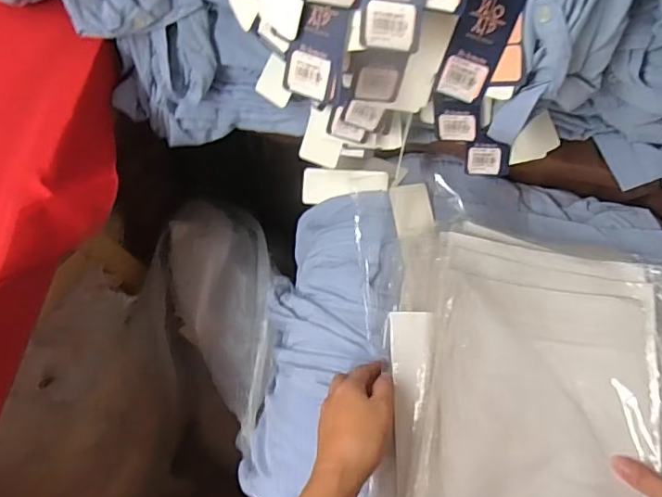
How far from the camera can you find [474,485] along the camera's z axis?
0.46m

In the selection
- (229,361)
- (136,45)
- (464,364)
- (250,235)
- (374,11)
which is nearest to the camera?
(374,11)

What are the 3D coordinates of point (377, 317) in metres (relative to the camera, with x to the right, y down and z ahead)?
(0.051, 0.072, 0.562)

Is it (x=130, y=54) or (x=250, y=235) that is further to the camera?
(x=250, y=235)

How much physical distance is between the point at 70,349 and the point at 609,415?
58.5 cm

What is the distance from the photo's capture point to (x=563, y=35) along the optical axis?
0.37 metres

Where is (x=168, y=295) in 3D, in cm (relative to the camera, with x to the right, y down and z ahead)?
(-24.5, 6.8, 80.7)

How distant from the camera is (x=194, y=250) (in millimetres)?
746

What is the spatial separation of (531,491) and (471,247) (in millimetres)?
226

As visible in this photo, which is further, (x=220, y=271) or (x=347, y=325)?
(x=220, y=271)

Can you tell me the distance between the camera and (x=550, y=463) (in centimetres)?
47.5

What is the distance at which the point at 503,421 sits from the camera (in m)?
0.48

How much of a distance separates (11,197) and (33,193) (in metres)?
0.02

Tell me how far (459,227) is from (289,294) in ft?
0.72

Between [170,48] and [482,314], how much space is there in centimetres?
42.2

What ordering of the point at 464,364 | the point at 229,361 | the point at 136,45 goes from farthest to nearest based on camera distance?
the point at 229,361 > the point at 136,45 > the point at 464,364

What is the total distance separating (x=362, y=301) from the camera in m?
0.57

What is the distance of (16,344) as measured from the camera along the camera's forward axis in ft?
1.57

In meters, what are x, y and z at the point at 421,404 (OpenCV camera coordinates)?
(0.083, 0.140, 0.485)

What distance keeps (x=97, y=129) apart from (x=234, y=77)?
0.512ft

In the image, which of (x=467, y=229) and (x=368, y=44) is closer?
(x=368, y=44)

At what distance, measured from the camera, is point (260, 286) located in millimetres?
721

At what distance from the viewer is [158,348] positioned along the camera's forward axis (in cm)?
81.6
